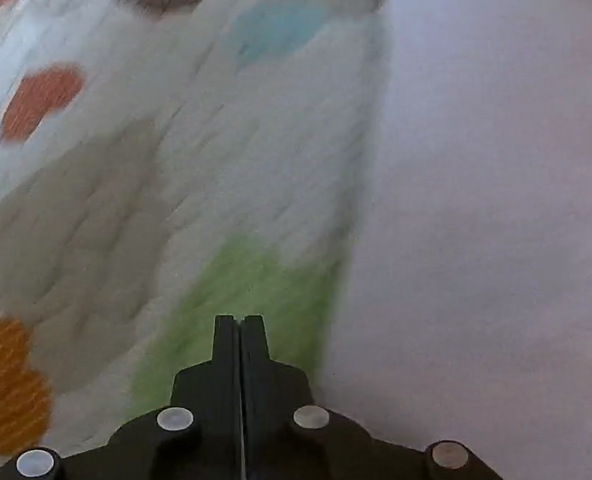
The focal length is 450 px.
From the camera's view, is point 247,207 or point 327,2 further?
point 327,2

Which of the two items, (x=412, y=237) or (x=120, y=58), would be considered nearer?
(x=412, y=237)

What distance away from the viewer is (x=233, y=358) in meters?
0.10

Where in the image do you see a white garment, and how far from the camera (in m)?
(564,184), 0.151 m

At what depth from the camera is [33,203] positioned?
19.4 cm

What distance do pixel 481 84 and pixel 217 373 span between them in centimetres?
16.1

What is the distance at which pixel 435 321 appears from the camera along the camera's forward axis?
0.448 ft

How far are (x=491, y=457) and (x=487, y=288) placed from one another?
5.5 centimetres

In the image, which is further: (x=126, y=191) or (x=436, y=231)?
(x=126, y=191)

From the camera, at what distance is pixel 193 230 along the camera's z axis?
6.90 inches

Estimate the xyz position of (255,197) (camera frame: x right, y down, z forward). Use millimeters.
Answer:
(-16, -17, 178)

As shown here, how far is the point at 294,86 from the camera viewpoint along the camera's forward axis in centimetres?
20.2

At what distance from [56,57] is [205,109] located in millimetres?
128

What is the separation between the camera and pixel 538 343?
5.07 inches

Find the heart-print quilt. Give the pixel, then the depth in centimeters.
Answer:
(92,176), 19.5 centimeters

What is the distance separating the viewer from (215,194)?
0.18 meters

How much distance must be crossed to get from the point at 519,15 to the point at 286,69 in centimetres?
13.2

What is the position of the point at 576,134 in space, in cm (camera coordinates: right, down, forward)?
(12.3, -4.2, 16.2)

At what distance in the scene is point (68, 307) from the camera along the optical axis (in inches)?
6.53
